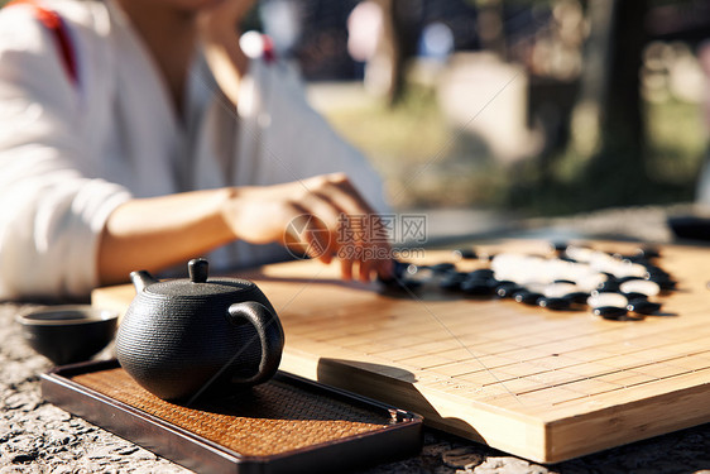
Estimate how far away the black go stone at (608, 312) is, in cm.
137.7
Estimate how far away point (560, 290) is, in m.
1.46
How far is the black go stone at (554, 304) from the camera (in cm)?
141.4
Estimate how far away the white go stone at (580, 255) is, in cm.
166.4
